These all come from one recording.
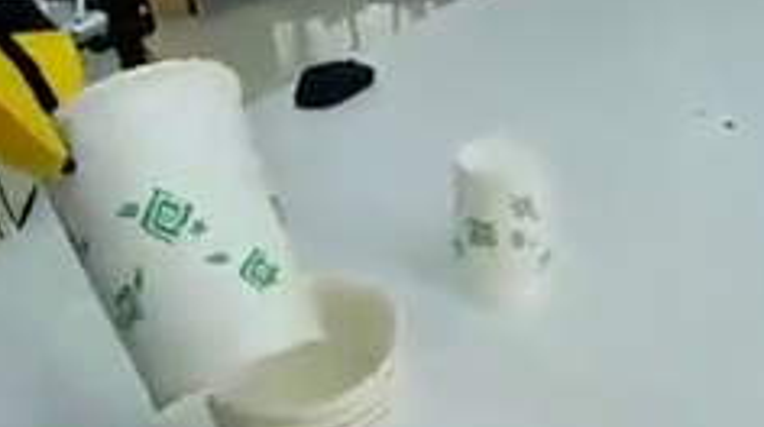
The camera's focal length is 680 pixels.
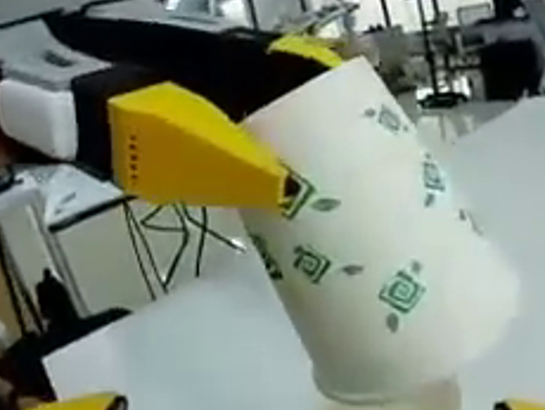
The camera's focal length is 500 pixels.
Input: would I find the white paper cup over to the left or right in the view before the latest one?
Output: left
